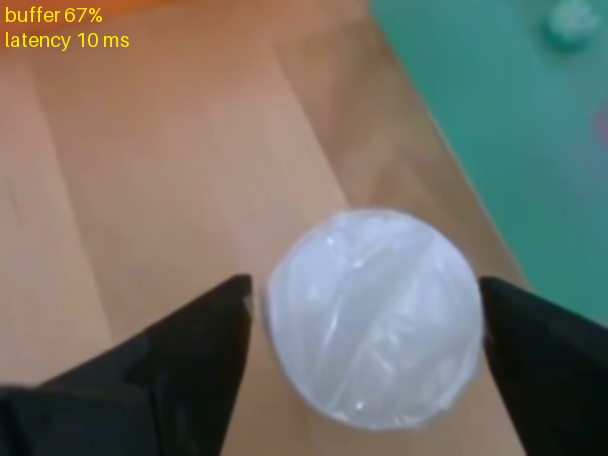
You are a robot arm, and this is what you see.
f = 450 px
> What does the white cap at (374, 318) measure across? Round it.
Around 5 centimetres
